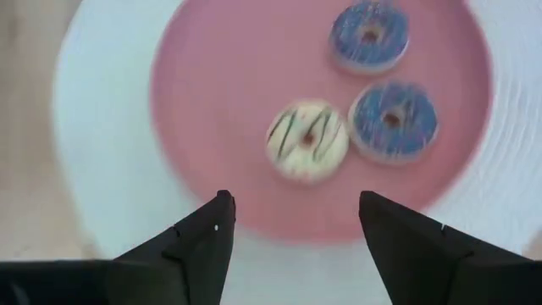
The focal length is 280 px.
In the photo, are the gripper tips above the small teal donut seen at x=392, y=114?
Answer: No.
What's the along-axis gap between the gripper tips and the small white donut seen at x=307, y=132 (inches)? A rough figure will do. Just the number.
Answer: 2
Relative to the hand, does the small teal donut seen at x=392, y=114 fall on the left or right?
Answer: right
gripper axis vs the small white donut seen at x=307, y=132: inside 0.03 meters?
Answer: Yes.
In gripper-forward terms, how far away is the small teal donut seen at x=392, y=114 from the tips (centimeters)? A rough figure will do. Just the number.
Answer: 5
